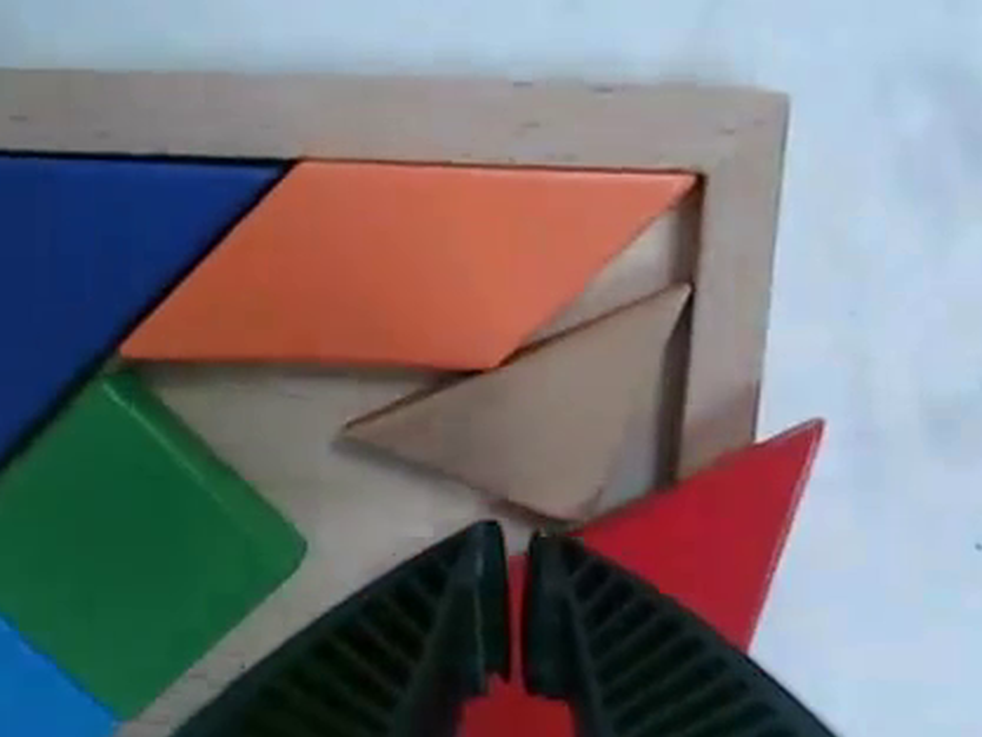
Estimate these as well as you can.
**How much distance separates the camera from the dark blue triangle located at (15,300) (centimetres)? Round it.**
About 14 cm

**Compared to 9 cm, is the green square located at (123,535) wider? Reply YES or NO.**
NO

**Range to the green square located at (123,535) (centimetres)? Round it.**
About 15 cm

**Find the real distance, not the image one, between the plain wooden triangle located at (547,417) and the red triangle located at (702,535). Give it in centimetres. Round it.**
About 3 cm

